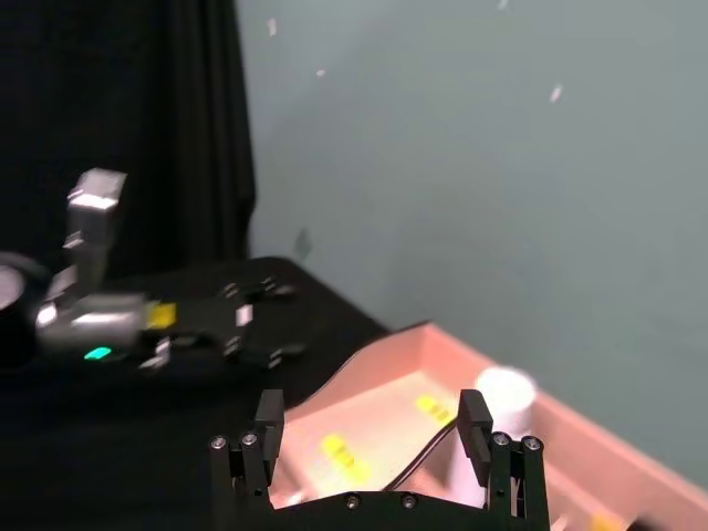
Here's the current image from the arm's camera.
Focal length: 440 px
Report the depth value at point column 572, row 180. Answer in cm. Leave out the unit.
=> 42.5
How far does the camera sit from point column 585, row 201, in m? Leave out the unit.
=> 0.418
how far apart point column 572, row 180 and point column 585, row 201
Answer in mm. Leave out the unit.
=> 25
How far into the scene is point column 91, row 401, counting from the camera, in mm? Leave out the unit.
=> 495
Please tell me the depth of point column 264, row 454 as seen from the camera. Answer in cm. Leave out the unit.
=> 13.3
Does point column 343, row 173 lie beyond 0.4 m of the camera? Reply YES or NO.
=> YES
